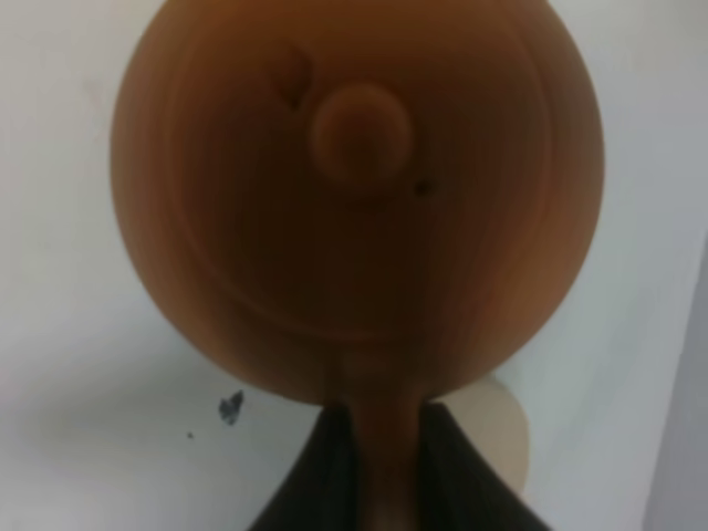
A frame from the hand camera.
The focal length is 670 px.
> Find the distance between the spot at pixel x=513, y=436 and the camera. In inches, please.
About 11.6 in
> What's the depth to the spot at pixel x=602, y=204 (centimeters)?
About 29.7 cm
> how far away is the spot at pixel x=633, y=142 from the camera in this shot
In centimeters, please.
About 29.6 cm
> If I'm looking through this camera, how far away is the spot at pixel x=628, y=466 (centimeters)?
About 39.1 cm
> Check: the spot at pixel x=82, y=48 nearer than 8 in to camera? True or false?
True
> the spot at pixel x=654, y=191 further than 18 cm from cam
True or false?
True
